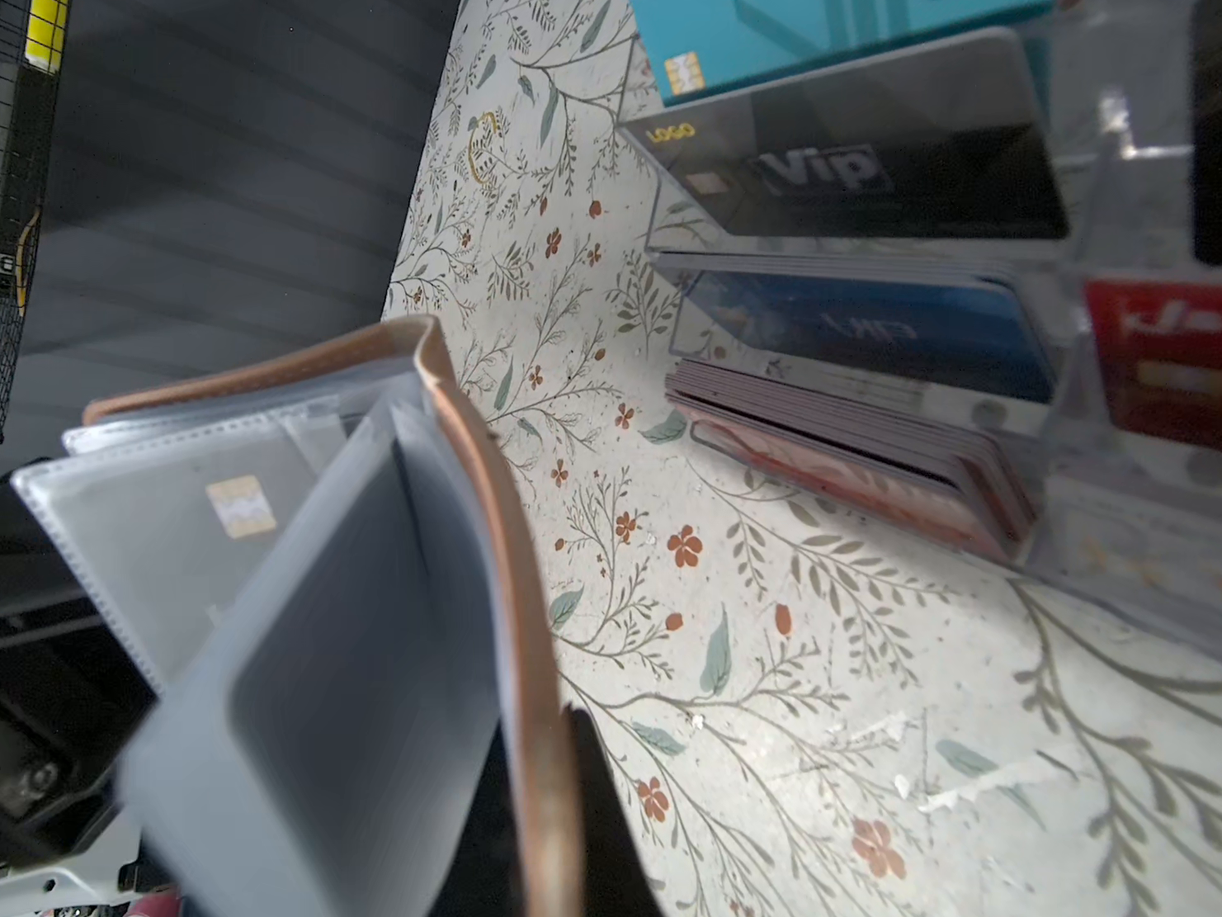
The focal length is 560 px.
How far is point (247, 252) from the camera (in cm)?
56.0
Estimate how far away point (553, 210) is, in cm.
35.2
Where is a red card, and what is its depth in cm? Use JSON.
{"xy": [1191, 386], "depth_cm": 9.2}
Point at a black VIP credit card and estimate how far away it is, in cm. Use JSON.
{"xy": [889, 145], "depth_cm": 10.9}
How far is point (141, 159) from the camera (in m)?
0.496
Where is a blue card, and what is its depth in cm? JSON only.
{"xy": [950, 335], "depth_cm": 11.7}
